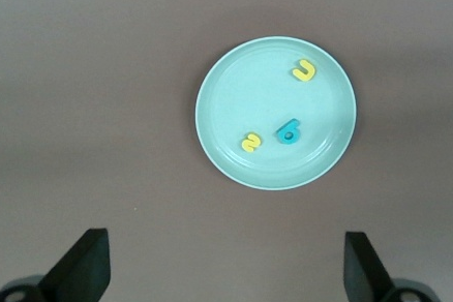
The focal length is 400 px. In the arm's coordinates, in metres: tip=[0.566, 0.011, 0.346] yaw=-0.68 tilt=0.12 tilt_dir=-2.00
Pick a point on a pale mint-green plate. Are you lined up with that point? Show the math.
Pale mint-green plate: at (250, 93)
Where the gripper would land: (236, 78)
Offset right in the image ≈ 0.017 m
Offset up in the image ≈ -0.020 m
Image right, in the arm's axes = (cos(yaw), sin(yaw)) = (cos(-0.68), sin(-0.68)) = (0.778, -0.629)
Image up, in the arm's axes = (-sin(yaw), cos(yaw)) = (0.629, 0.778)
Move = offset right * image right + offset up * image up = 0.017 * (0.778, -0.629) + (-0.020) * (0.629, 0.778) = (0.001, -0.026) m
Goal = tip + move = (0.566, 0.011) + (0.001, -0.026) = (0.567, -0.015) m
Length of the move = sqrt(0.001^2 + (-0.026)^2) = 0.026 m
Lined up (within 0.02 m)? 0.026 >= 0.02, so no
